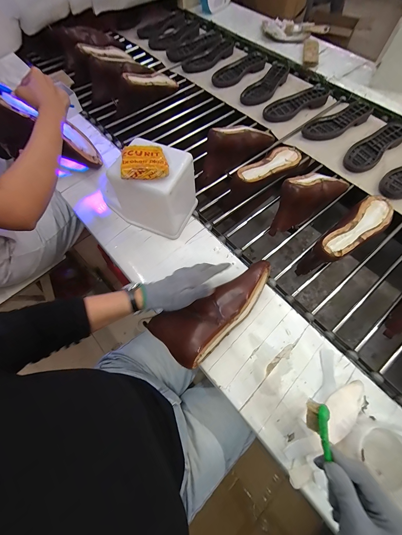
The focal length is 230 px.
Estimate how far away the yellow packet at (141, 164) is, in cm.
46.1
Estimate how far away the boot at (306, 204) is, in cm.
63.0
